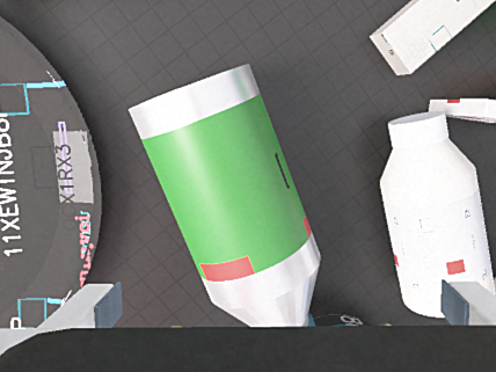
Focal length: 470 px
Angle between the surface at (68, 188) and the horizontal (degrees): 17 deg
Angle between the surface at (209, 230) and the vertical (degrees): 56 deg
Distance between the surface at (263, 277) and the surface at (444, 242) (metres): 0.10 metres
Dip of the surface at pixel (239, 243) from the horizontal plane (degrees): 13 deg
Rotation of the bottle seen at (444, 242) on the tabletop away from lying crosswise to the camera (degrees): 76 deg
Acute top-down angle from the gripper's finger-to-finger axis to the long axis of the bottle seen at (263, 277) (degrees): 70 deg
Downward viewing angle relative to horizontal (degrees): 77 deg
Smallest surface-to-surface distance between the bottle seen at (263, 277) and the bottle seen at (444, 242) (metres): 0.05 metres
